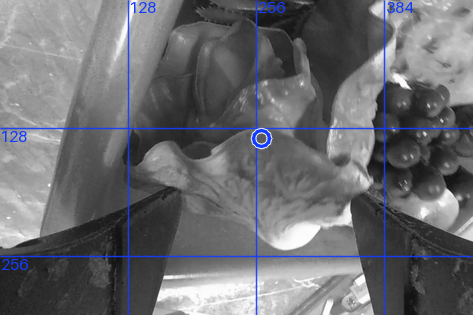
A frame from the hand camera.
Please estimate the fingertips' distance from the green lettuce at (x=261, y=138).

Estimated at 0.045 metres.

